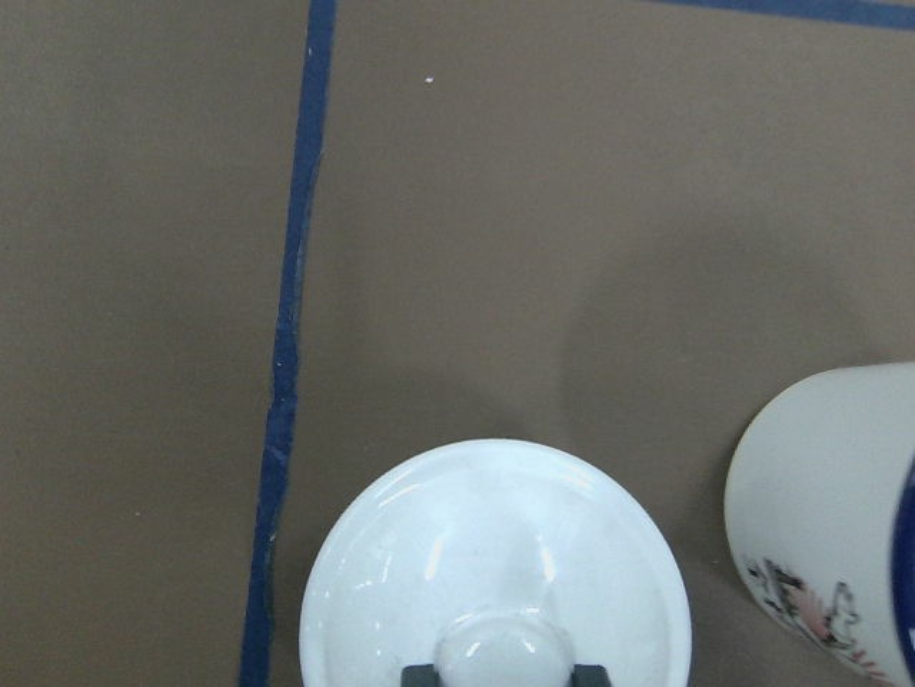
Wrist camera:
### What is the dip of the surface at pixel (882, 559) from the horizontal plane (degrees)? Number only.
88

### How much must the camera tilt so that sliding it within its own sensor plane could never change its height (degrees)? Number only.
5

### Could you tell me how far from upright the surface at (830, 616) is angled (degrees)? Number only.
1

